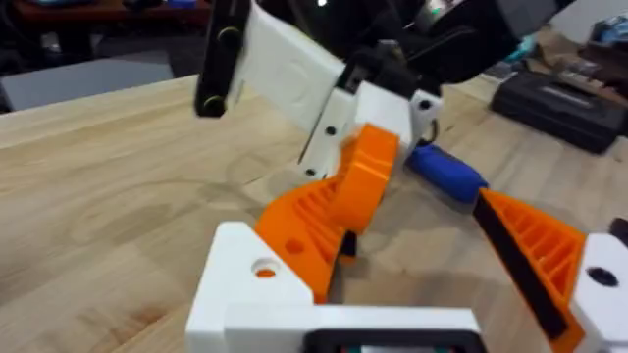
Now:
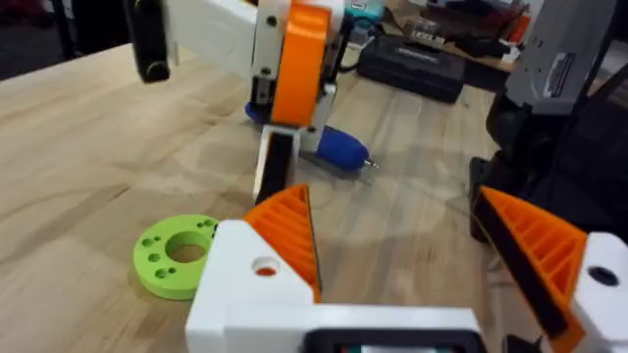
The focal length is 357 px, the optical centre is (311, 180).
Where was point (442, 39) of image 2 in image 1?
[599, 83]
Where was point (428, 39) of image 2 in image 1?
[581, 81]
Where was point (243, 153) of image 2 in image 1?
hidden
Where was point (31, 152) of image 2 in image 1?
[195, 134]
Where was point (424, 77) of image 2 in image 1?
[569, 121]
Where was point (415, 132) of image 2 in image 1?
[548, 178]
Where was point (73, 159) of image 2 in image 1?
[223, 145]
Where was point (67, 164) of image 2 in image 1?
[218, 148]
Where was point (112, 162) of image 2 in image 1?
[251, 153]
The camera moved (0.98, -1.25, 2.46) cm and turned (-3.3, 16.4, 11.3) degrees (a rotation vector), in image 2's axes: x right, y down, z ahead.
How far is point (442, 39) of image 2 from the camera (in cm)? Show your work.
Same point in image 1: (599, 83)
Lens distortion: small
Corrected for the turn = (599, 83) rotated by (3.3, -16.4, -11.3) degrees = (441, 39)
Parallax in x = 441 − 442 = -1 px, too small to triangulate
Estimated depth ≈ 155.3 cm
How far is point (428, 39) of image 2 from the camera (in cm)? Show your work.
Same point in image 1: (581, 81)
Lens distortion: small
Corrected for the turn = (581, 81) rotated by (3.3, -16.4, -11.3) degrees = (428, 39)
Parallax in x = 428 − 428 = 0 px, too small to triangulate
Estimated depth ≈ 155.4 cm
